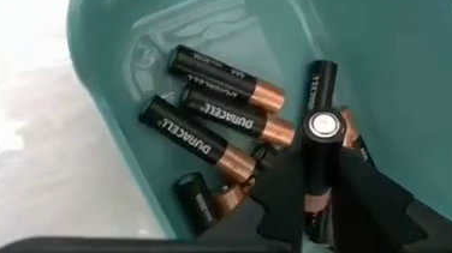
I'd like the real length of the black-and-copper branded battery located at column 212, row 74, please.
around 4.3 cm

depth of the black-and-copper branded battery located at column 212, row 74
around 13.0 cm

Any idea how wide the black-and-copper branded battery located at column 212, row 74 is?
around 1.0 cm

